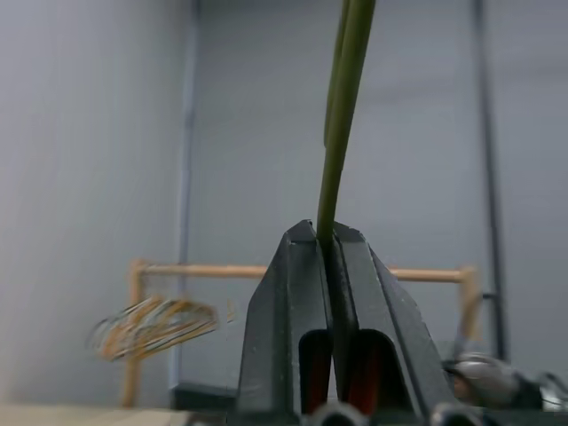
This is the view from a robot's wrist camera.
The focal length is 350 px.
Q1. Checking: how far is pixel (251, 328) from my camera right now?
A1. The depth is 6.4 centimetres.

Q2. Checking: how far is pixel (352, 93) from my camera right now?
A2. The depth is 6.3 centimetres.

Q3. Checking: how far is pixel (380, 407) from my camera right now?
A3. The depth is 6.2 centimetres.

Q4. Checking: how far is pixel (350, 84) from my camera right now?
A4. The depth is 6.2 centimetres.

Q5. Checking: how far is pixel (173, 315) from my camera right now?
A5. The depth is 83.0 centimetres.

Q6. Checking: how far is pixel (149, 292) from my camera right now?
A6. The depth is 85.3 centimetres.

